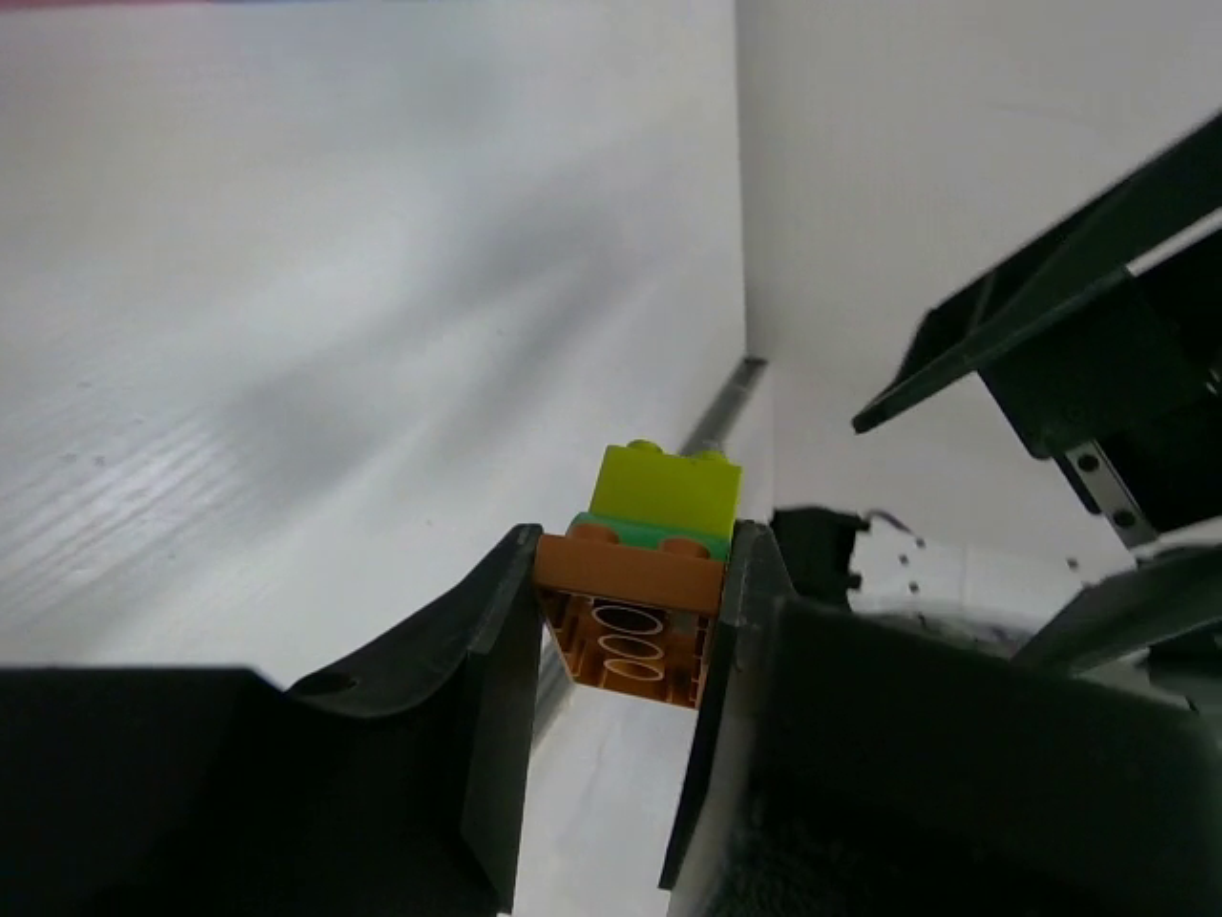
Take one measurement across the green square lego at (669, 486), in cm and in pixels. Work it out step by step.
True size ≈ 3.1 cm
Opposite edges: (600, 473), (737, 499)
Size in pixels = √((737 − 600)² + (499 − 473)²) = 139 px
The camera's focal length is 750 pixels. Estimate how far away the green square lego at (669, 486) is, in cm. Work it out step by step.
Depth = focal length × true size ÷ size in pixels = 750 × 3.1 ÷ 139 = 16.7 cm
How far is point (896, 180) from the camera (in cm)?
70.7
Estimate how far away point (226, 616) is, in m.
0.246
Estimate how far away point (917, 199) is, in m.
0.709
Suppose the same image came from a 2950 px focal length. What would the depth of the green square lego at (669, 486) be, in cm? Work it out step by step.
Depth = focal length × true size ÷ size in pixels = 2950 × 3.1 ÷ 139 = 65.8 cm
